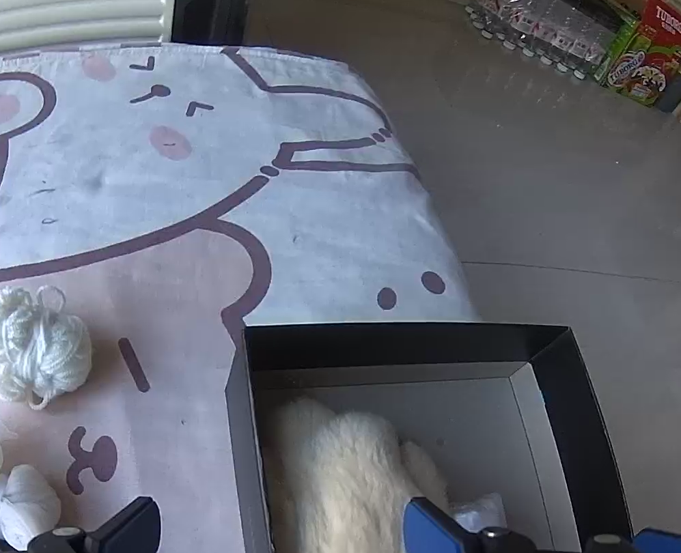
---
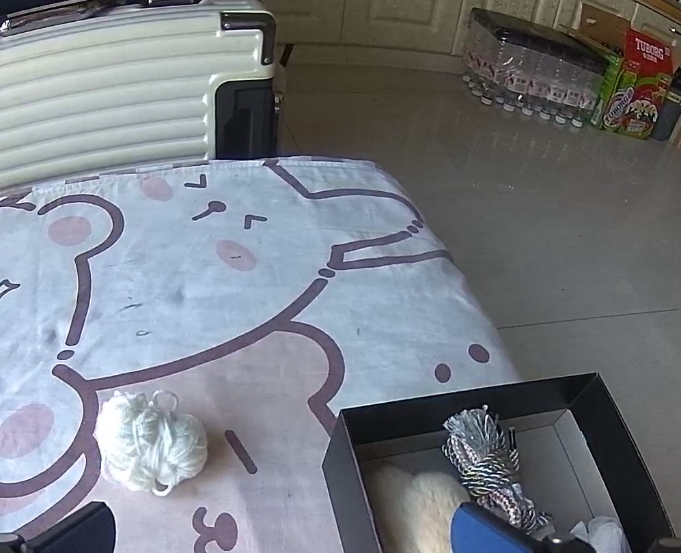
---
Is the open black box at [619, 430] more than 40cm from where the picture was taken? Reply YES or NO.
NO
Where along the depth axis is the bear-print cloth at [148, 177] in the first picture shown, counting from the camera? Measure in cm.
34.9cm
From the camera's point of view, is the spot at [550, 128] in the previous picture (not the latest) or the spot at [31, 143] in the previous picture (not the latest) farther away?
The spot at [550, 128] in the previous picture (not the latest)
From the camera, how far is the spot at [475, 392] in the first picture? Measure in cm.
31.5cm
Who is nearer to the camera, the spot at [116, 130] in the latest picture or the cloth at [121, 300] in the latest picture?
The cloth at [121, 300] in the latest picture
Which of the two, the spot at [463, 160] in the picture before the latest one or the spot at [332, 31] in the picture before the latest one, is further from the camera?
The spot at [332, 31] in the picture before the latest one
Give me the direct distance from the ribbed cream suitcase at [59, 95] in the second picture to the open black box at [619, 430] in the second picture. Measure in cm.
57.4cm
